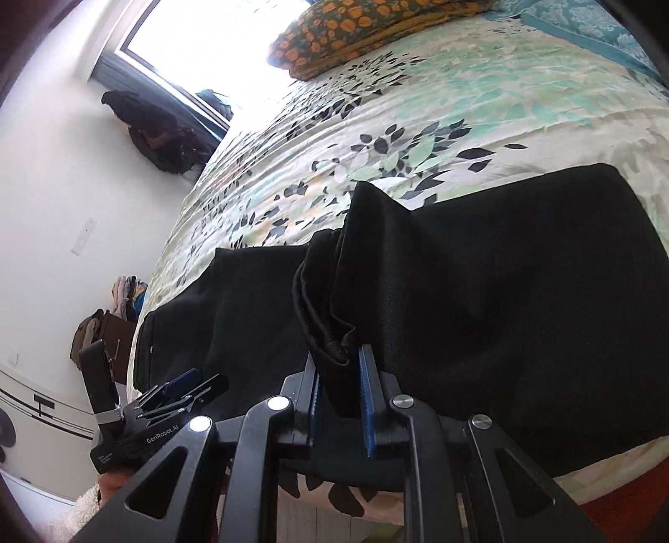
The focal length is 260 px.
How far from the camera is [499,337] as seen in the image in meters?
0.11

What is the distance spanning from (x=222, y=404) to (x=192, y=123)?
2.78 metres

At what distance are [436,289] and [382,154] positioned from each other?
23.0 centimetres

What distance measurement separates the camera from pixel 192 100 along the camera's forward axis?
1.91 metres

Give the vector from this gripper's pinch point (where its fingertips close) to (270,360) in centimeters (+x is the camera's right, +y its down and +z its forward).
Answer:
(-6.1, 2.8, 8.6)

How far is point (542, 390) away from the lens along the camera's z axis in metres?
0.08

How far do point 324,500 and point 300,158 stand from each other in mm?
476

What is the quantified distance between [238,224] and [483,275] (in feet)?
1.36

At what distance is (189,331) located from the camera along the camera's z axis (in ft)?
1.05

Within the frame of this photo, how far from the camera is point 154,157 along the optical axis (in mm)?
1757

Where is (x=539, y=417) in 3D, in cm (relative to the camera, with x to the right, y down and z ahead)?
(9.3, 6.0, 8.1)

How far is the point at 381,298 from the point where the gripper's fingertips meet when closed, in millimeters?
37

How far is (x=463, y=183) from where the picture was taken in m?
0.19

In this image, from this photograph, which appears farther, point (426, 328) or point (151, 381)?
point (151, 381)

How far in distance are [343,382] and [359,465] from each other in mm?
74

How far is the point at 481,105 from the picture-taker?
0.23 m

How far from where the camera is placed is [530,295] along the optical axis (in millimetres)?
104

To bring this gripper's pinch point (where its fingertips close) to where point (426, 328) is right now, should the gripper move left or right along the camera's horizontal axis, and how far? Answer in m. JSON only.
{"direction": "right", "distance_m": 0.043}

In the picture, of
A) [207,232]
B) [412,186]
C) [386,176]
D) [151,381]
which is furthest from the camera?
[207,232]

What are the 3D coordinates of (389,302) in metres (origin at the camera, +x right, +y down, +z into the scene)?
(0.025, 0.007, 0.129)

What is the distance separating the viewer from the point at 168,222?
6.522ft

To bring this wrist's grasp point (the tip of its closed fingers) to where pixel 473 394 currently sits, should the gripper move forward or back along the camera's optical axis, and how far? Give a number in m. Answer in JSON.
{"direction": "back", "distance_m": 0.026}

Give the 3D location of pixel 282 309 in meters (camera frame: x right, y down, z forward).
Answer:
(-0.051, 0.020, 0.231)

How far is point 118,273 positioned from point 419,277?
2.23 meters

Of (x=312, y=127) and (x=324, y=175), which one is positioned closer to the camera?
(x=324, y=175)

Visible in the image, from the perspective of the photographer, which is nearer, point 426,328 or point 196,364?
point 426,328

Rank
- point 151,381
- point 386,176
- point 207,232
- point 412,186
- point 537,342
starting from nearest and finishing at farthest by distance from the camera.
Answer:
point 537,342
point 412,186
point 386,176
point 151,381
point 207,232
